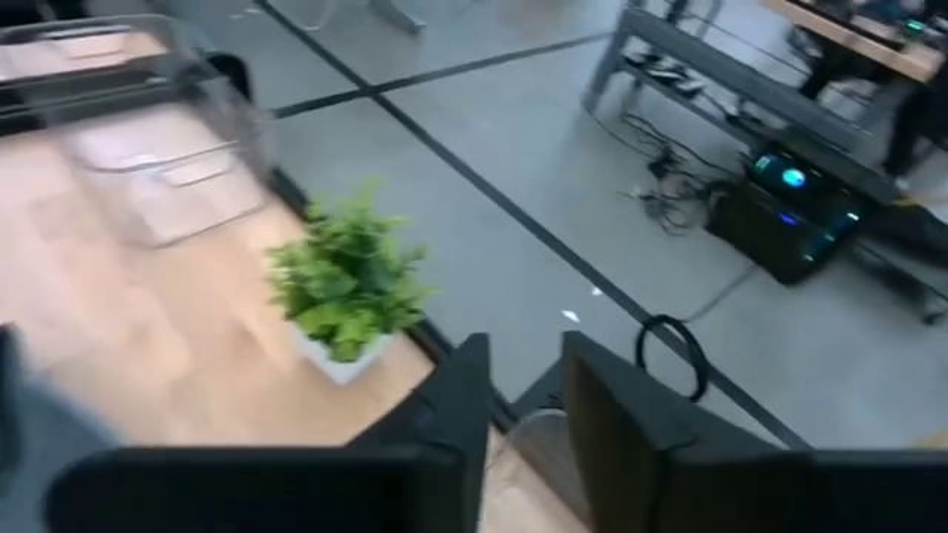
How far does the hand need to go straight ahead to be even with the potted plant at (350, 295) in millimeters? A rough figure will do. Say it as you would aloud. two hundred thirteen millimetres
